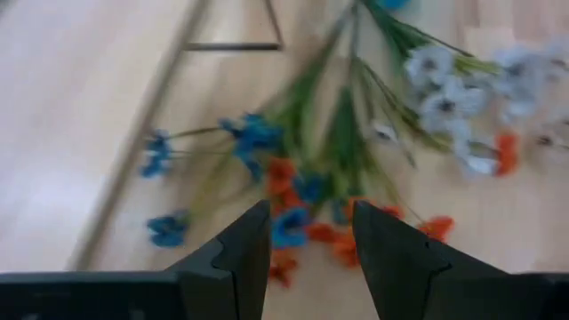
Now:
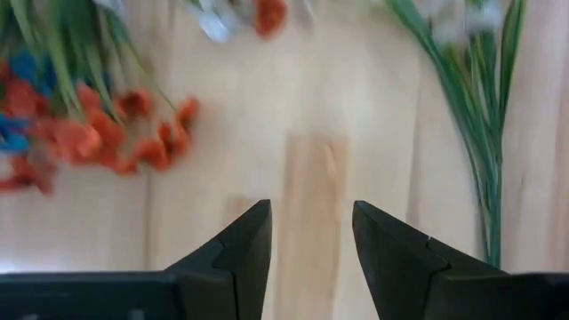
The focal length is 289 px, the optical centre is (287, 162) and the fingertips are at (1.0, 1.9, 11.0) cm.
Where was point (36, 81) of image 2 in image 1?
[300, 192]
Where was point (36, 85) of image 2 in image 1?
[300, 195]
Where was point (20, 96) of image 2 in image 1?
[291, 201]
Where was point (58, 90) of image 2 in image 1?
[319, 200]
